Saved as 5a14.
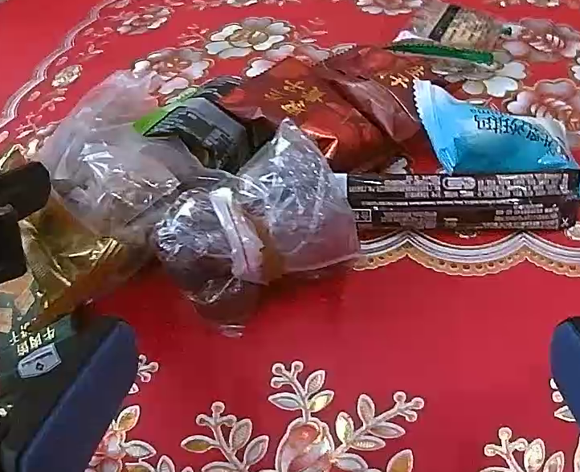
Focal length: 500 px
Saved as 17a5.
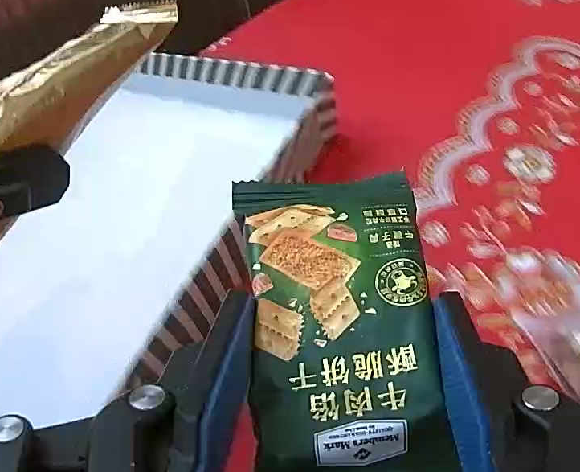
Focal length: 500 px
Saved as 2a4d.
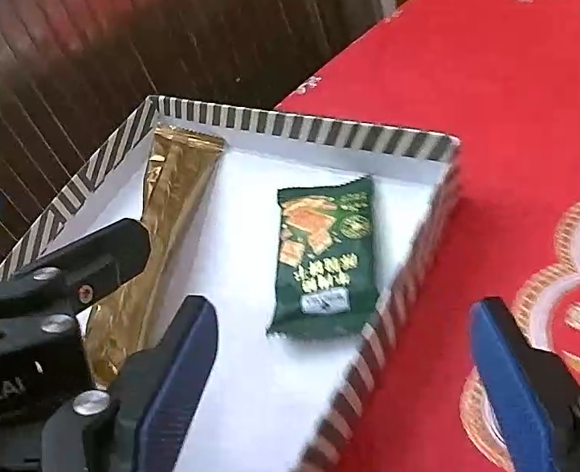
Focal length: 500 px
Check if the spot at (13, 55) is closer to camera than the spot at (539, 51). no
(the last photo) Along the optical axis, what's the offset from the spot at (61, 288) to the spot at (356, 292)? The distance from the camera to the spot at (356, 292) exceeds that to the spot at (61, 288) by 10.1 centimetres.
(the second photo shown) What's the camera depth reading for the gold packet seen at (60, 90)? The gold packet seen at (60, 90) appears at a camera distance of 15.7 centimetres.
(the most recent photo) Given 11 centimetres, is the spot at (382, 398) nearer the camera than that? no
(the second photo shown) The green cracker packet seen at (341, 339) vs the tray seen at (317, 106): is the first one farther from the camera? no
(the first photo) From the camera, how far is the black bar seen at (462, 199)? The depth of the black bar seen at (462, 199) is 19.2 centimetres.
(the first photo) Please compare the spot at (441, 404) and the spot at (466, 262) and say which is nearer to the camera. From the camera's viewpoint, the closer of the spot at (441, 404) and the spot at (466, 262) is the spot at (441, 404).
